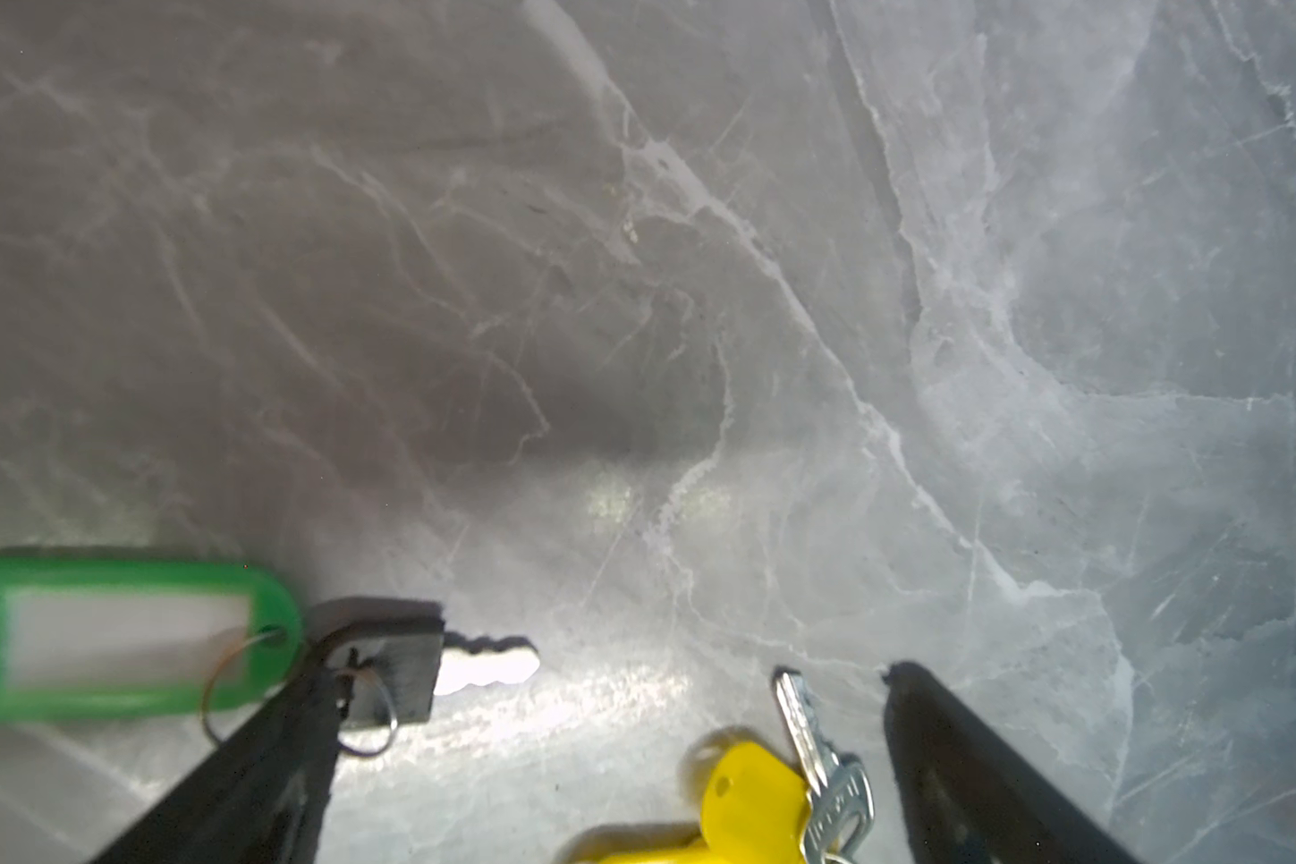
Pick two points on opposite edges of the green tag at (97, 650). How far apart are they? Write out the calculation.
True size ≈ 2.4 cm
Edges: (95, 556), (100, 716)
Size in pixels = √((100 - 95)² + (716 - 556)²) = 160 px
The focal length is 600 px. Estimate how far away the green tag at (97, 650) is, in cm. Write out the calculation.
Distance from the camera = focal length · true size / size in pixels = 600 · 2.4 / 160 = 9.0 cm
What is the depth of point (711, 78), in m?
0.113
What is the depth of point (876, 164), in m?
0.129
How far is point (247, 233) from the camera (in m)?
0.090
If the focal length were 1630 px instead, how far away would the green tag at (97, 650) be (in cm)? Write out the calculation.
Distance from the camera = focal length · true size / size in pixels = 1630 · 2.4 / 160 = 24.4 cm
